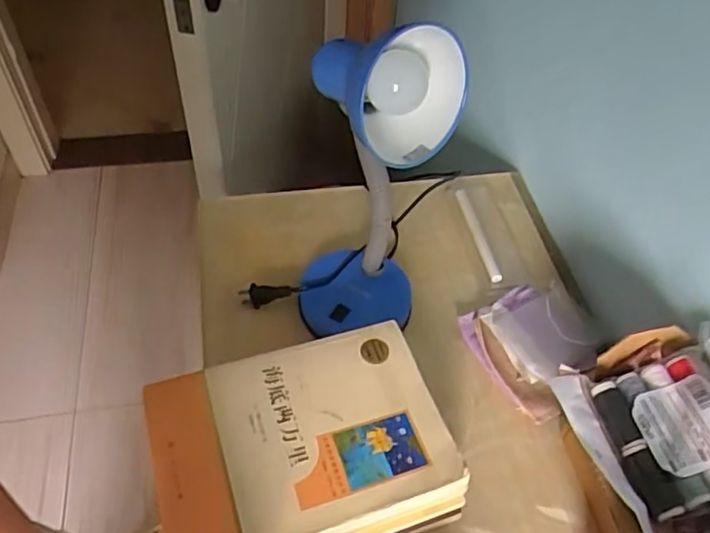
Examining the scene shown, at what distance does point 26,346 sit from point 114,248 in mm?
501

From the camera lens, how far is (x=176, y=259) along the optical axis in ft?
6.640

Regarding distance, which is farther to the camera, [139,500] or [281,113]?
[139,500]

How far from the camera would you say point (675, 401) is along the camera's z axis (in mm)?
481

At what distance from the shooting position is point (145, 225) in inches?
76.82

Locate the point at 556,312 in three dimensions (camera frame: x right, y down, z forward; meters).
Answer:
(0.223, 0.051, 0.688)

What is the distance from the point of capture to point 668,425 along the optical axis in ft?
1.549

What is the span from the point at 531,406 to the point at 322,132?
0.790 m

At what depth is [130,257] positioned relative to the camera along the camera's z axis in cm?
202.6

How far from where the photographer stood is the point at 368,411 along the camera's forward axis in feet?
1.753

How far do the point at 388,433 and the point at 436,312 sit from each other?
20.6cm

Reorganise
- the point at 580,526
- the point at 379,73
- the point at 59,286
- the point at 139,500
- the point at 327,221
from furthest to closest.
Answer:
the point at 59,286 > the point at 139,500 > the point at 327,221 > the point at 580,526 > the point at 379,73

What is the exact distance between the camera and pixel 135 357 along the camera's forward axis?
86.52 inches

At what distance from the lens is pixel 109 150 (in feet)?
6.411

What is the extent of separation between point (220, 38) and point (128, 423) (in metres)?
0.851

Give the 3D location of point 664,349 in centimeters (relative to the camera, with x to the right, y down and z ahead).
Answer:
(26.0, 7.0, 52.1)

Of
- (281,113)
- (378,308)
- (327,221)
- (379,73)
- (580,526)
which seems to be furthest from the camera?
(281,113)

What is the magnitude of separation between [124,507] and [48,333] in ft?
3.248

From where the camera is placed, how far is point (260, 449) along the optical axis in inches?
20.09

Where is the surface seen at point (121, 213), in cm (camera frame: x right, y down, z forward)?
(-72.5, -16.5, 192.8)

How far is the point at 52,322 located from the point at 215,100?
130.1 cm

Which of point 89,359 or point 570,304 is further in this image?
point 89,359

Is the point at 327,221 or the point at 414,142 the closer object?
the point at 414,142
